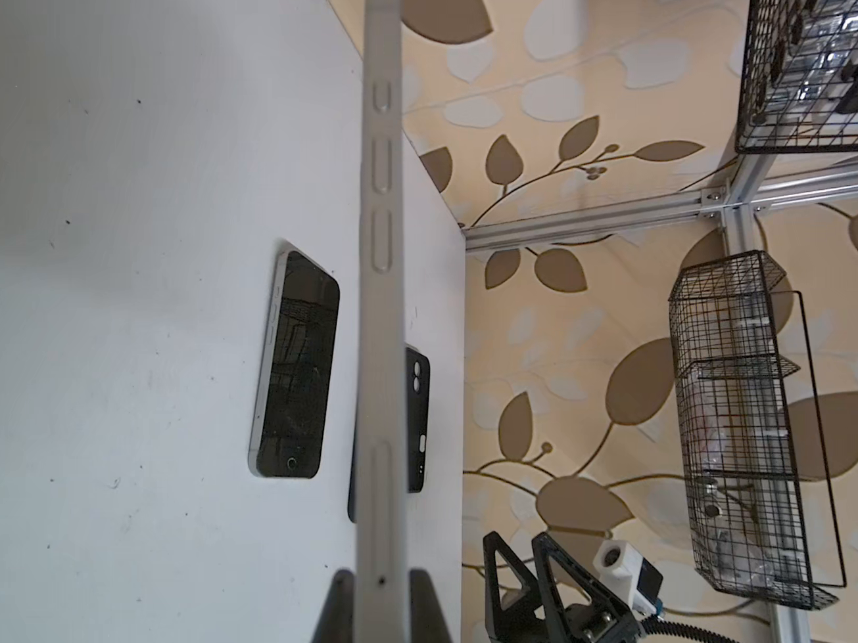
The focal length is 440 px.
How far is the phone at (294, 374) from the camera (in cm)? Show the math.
Physical size ≈ 14.4 cm
Opposite edges: (282, 476), (309, 260)
Size in pixels = √((309 - 282)² + (476 - 260)²) = 218 px
Depth = focal length · physical size / size in pixels = 440 · 14.4 / 218 = 29.1 cm
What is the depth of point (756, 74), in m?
0.32
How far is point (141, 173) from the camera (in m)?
0.22
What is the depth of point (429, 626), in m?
0.07
